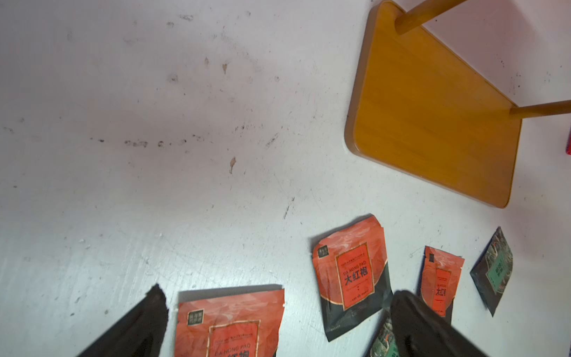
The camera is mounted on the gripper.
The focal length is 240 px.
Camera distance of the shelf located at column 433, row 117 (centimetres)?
Around 24.9 centimetres.

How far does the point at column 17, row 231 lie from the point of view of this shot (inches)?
It's roughly 4.6 inches from the lens.

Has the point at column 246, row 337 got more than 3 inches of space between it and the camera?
yes

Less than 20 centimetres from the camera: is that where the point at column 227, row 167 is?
yes

